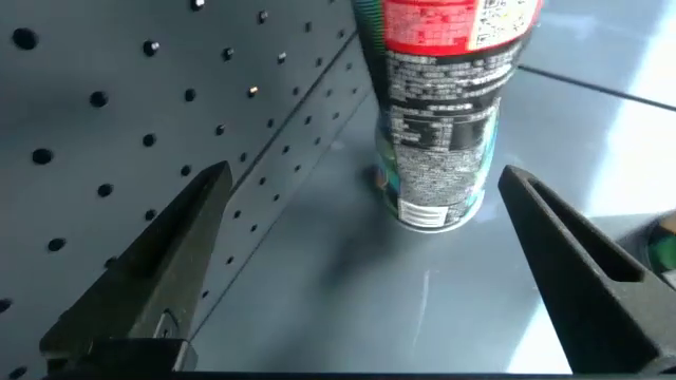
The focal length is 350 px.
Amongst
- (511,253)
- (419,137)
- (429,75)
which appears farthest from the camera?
(511,253)

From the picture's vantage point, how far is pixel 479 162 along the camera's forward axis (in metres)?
0.14

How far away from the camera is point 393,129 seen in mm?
130

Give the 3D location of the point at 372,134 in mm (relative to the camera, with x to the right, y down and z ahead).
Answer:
(25, -42, 259)

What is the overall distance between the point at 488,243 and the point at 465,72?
140 mm

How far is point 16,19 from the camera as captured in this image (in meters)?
0.10

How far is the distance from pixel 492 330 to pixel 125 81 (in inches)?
8.13

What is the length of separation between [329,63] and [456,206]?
0.390 ft

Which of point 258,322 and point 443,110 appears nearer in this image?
point 443,110

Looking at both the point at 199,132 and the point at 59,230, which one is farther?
the point at 199,132

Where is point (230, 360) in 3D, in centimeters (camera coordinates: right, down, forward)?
(-6.4, 10.0, 20.8)

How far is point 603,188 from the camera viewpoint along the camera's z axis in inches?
8.33

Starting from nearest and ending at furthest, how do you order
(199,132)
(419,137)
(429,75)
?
(429,75)
(419,137)
(199,132)

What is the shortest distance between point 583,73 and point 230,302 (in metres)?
0.29

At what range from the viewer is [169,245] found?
87mm

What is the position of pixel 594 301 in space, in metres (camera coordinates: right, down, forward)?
(0.057, 0.025, 0.079)

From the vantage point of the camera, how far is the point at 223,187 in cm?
11.7

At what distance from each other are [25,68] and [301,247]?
0.16 meters

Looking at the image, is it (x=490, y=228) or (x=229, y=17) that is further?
(x=490, y=228)

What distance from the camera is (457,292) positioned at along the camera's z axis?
7.92 inches

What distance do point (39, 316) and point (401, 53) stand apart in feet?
0.54

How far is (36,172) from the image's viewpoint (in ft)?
0.37

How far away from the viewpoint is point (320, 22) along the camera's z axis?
19.7 cm
